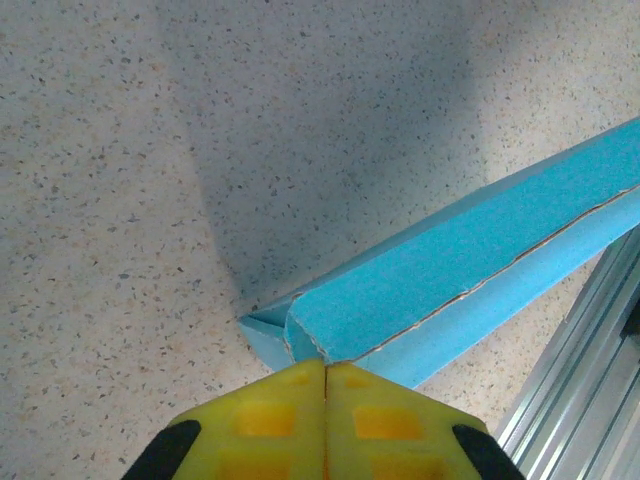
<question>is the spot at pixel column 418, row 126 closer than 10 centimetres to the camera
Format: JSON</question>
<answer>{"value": false}</answer>
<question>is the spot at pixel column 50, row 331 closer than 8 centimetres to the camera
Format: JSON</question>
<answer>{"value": false}</answer>
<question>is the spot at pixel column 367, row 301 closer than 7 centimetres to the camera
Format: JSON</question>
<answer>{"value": false}</answer>
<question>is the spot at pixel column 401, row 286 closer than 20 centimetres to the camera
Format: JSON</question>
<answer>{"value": true}</answer>
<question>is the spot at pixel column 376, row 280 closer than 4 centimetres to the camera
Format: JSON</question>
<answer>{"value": false}</answer>
